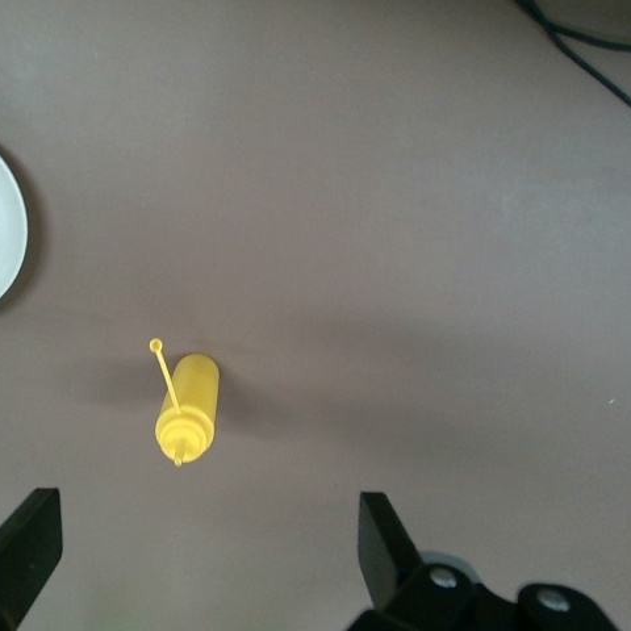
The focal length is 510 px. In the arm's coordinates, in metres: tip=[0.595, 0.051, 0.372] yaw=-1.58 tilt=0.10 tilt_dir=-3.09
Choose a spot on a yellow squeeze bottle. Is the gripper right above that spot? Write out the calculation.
Yellow squeeze bottle: at (187, 413)
Where the gripper would land: (231, 297)
Error right in the picture ≈ -0.034 m
Error up in the picture ≈ -0.069 m
Picture right, in the arm's axes = (cos(yaw), sin(yaw)) = (cos(-1.58), sin(-1.58)) = (-0.009, -1.000)
Picture up, in the arm's axes = (-sin(yaw), cos(yaw)) = (1.000, -0.009)
Move = error right * picture right + error up * picture up = -0.034 * (-0.009, -1.000) + (-0.069) * (1.000, -0.009) = (-0.069, 0.035) m
New position = tip + move = (0.595, 0.051) + (-0.069, 0.035) = (0.526, 0.086) m
Distance to move = sqrt((-0.069)^2 + 0.035^2) = 0.077 m
Lined up (within 0.02 m)? 0.077 >= 0.02, so no
